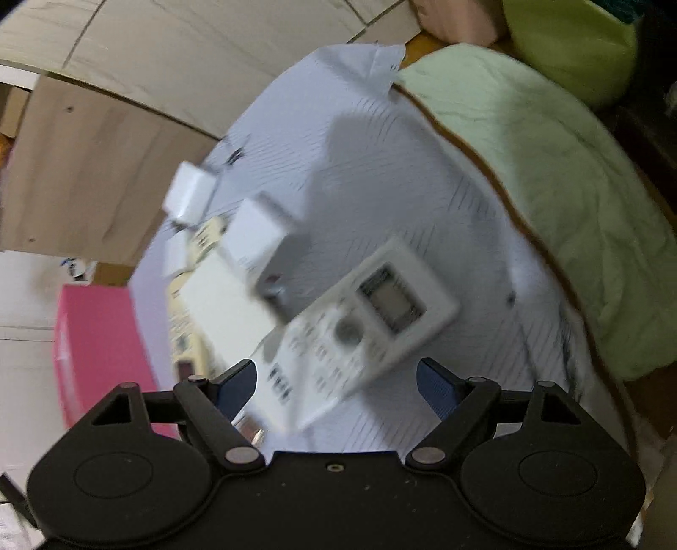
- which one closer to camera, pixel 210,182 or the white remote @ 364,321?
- The white remote @ 364,321
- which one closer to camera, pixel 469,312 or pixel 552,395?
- Pixel 552,395
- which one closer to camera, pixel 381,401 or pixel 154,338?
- Pixel 381,401
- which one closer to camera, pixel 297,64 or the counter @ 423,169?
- The counter @ 423,169
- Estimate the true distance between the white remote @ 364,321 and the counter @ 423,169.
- 9.9 centimetres
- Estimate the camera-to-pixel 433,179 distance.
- 17.2 centimetres
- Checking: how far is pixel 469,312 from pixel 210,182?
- 26.3 centimetres
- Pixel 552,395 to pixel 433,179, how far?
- 14.0 centimetres
